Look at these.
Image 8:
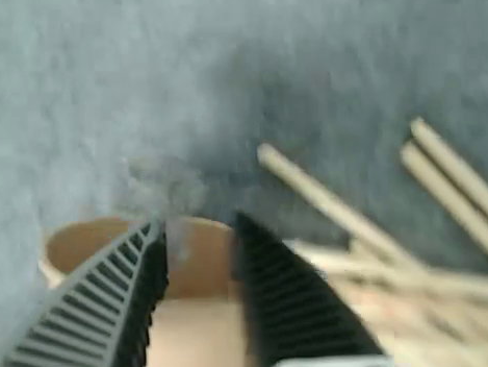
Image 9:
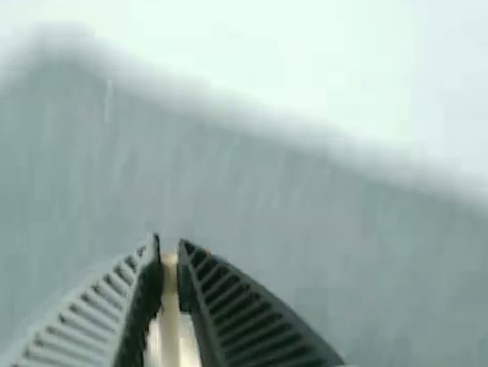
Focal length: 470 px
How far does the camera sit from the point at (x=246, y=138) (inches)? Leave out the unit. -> 18.4
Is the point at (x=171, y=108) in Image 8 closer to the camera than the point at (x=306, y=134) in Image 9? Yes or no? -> Yes
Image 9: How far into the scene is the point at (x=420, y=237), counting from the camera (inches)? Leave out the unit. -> 17.0
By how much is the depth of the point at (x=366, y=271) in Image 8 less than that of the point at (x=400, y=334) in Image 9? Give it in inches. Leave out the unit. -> 7.3
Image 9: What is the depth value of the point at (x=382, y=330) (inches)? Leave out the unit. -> 14.7
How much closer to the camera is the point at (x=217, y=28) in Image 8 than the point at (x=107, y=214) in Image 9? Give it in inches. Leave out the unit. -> 8.8
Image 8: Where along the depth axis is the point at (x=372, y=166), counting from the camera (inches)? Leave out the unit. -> 7.5
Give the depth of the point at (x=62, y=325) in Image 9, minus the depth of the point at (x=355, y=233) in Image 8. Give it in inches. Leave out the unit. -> -4.0
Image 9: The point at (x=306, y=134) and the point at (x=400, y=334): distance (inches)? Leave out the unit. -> 7.9
